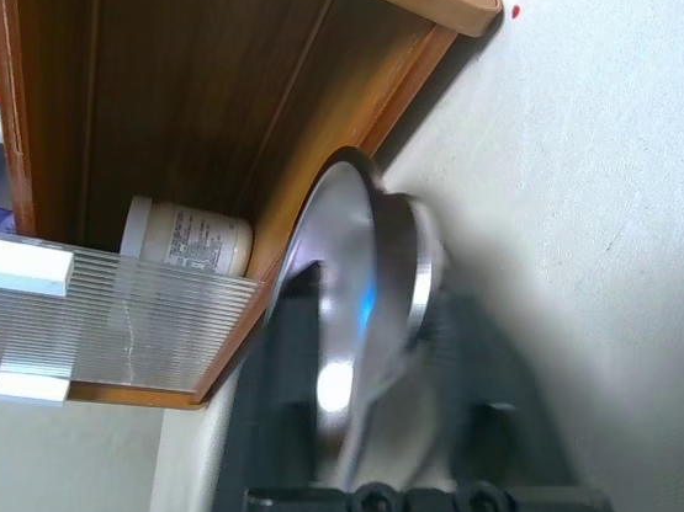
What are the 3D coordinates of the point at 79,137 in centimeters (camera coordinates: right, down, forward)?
(-20.1, -9.1, 36.5)

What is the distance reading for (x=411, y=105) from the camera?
22.1cm

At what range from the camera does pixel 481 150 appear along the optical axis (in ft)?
0.58

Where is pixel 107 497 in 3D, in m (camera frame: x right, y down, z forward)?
(-0.393, 0.407, 0.805)

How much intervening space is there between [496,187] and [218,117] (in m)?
0.28

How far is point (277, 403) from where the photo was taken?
0.08 meters

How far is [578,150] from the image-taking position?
138mm

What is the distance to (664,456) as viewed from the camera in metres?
0.10

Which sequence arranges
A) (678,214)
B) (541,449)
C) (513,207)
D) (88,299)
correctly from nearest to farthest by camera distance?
(541,449), (678,214), (513,207), (88,299)

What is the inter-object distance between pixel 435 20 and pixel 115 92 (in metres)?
0.28

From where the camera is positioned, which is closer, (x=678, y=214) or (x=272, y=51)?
(x=678, y=214)

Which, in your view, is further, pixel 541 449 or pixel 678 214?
pixel 678 214

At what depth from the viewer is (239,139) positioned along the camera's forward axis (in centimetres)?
40.4

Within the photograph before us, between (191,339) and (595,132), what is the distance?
0.999ft

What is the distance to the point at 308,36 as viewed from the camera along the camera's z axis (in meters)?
0.33

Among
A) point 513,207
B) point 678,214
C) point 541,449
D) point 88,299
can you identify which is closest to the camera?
point 541,449

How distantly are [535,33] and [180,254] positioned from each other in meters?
0.28

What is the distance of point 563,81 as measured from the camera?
5.79 inches

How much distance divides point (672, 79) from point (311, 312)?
4.05 inches

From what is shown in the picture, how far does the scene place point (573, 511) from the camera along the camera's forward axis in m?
0.06

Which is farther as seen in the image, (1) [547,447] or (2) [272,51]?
(2) [272,51]

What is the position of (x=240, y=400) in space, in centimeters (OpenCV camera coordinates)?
(-1.6, 2.3, 7.8)

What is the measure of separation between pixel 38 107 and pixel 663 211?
25.7cm
